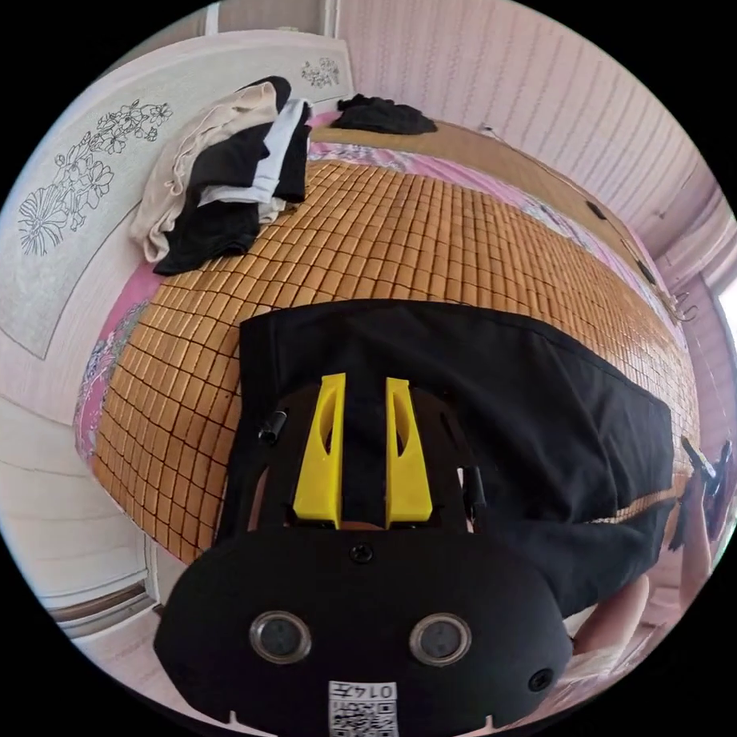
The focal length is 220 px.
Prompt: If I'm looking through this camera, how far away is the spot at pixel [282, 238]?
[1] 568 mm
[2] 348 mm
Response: [2]

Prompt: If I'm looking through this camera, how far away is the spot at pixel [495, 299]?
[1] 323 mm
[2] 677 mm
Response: [1]

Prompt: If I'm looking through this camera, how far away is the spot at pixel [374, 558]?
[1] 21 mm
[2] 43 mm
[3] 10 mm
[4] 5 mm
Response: [2]

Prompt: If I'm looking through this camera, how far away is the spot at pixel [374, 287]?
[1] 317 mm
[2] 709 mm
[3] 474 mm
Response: [1]

